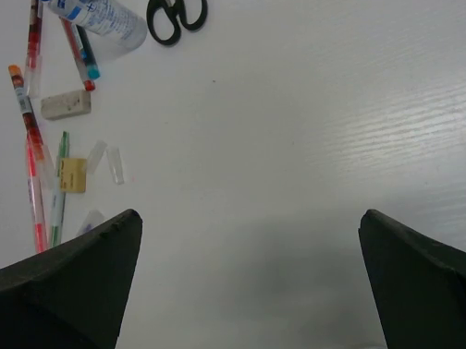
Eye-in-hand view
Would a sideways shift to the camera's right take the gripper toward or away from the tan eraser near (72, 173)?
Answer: away from
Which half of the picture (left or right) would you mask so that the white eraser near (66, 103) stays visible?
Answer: right
